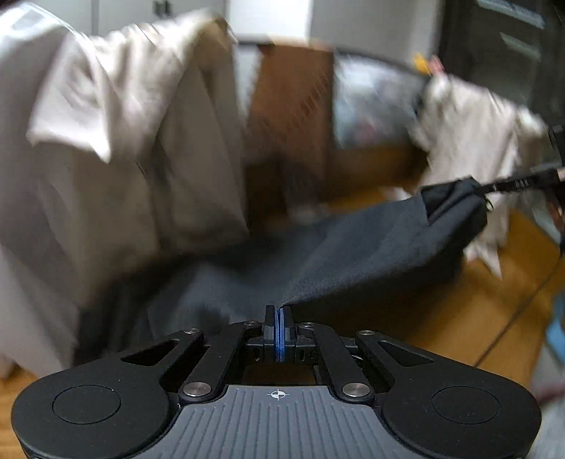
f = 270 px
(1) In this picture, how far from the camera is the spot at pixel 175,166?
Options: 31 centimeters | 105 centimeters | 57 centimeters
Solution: 31 centimeters
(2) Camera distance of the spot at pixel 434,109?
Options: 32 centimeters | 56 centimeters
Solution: 56 centimeters
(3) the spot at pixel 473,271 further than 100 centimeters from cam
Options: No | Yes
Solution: No
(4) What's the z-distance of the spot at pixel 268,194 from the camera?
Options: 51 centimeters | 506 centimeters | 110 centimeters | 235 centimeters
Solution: 51 centimeters
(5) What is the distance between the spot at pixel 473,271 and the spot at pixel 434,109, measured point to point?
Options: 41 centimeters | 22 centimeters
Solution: 41 centimeters
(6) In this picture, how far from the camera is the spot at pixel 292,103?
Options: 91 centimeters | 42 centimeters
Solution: 42 centimeters
